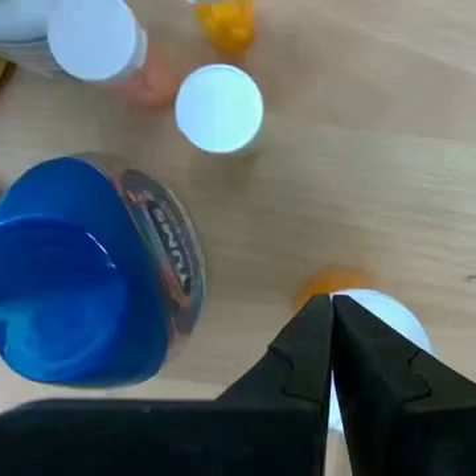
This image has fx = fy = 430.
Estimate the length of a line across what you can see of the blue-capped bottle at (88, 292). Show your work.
True size ≈ 6.5 cm
Opposite edges: (88, 155), (88, 388)
Size in the image = 388 - 155 = 233 px
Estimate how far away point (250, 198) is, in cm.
19.7
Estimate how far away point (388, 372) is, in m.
0.066
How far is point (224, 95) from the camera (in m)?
0.127
